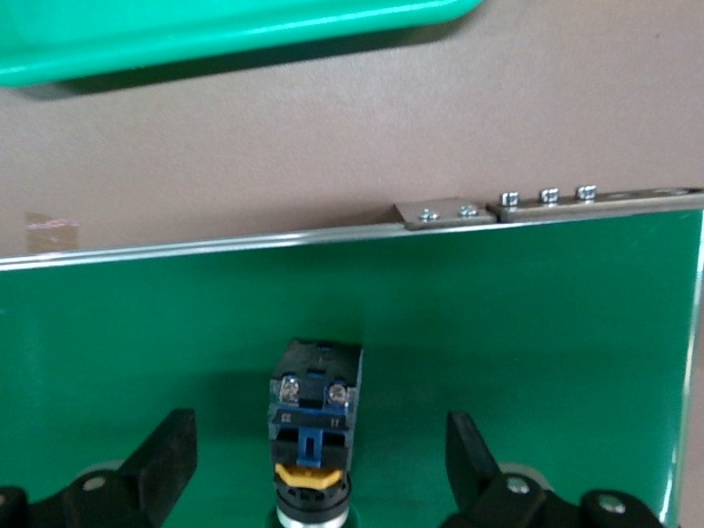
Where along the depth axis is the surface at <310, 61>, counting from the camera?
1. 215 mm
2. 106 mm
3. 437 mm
1.
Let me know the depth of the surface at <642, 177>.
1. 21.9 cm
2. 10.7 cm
1.
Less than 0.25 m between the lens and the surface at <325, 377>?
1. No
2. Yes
2.
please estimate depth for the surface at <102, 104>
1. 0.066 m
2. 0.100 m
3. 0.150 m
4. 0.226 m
4.
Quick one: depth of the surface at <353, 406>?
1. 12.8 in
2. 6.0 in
2.
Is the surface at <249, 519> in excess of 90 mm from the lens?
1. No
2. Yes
2.
